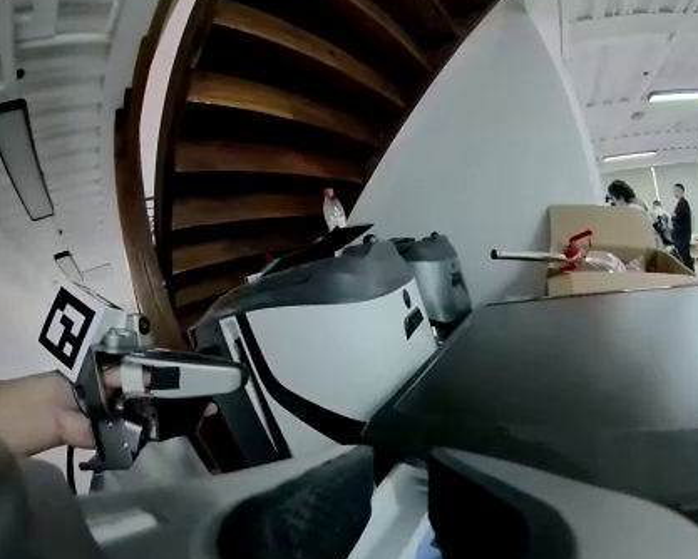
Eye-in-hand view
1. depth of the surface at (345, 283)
Its depth is about 20.5 inches.
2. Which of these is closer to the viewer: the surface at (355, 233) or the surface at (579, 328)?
The surface at (579, 328) is in front.
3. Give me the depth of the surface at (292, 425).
Close to 21.6 inches.
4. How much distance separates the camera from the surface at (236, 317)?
The camera is 22.8 inches from the surface at (236, 317).
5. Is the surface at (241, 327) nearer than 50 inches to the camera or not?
Yes
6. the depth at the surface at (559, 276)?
The depth is 25.5 inches.
